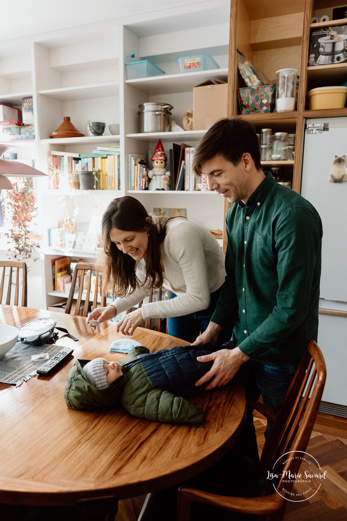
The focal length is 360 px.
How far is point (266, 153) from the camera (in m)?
2.336
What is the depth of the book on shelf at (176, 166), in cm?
279.9
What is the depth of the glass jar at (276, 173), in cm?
244.1
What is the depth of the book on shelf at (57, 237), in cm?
329.1
